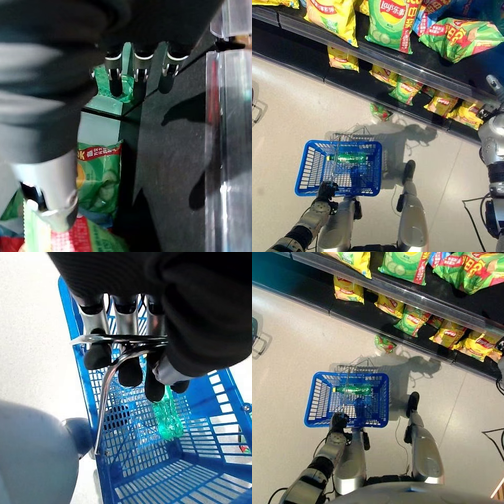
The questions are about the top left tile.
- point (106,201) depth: 31.6 centimeters.
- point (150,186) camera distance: 23.5 centimeters.
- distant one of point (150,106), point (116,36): Point (150,106).
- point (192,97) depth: 19.4 centimeters.
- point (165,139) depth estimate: 22.6 centimeters.
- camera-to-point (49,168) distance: 6.1 centimeters.
